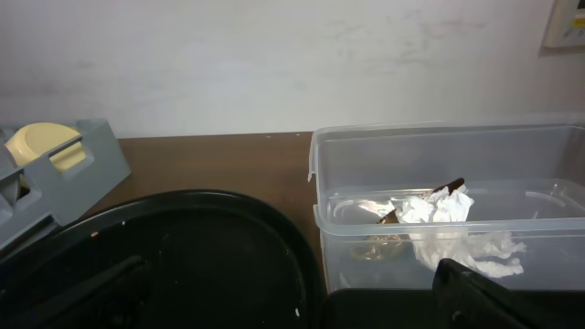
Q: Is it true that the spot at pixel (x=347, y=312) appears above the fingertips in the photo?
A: No.
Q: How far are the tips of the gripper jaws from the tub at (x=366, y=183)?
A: The distance separating the tub at (x=366, y=183) from the fingertips is 33.2 cm.
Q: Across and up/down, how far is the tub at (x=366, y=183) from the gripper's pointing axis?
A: The sideways and vertical offset from the gripper's axis to the tub at (x=366, y=183) is 10.4 cm to the right and 12.3 cm down.
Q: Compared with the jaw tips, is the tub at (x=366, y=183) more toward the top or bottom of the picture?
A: The tub at (x=366, y=183) is nearer the top of the picture than the jaw tips.
